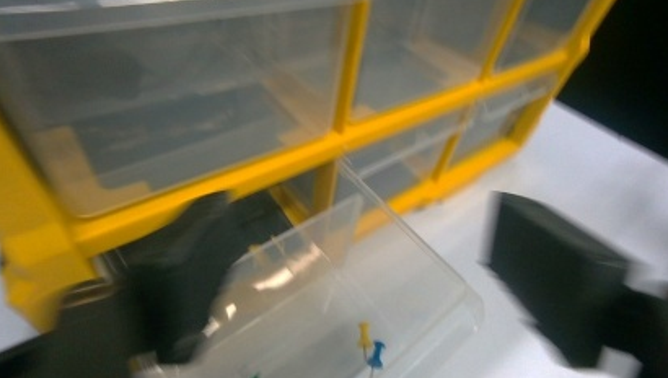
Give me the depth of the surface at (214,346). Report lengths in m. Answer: approximately 0.217 m
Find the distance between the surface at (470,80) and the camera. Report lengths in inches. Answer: approximately 9.2 in
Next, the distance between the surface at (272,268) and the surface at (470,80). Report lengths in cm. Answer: approximately 17.3 cm
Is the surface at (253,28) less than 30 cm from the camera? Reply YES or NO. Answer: YES
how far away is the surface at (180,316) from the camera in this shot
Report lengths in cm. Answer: approximately 6.2 cm
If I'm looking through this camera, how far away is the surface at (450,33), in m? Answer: approximately 0.189 m
